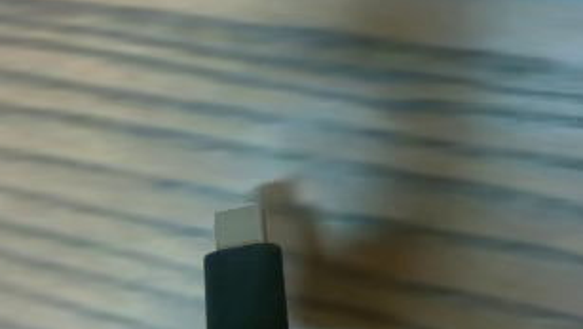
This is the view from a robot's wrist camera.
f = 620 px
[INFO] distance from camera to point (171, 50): 0.11 m
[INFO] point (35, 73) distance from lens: 0.12 m
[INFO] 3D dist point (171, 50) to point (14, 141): 0.04 m
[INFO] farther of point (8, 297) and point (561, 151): point (8, 297)
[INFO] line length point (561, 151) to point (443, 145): 0.02 m
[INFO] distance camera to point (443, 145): 0.11 m
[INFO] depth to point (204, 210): 0.12 m
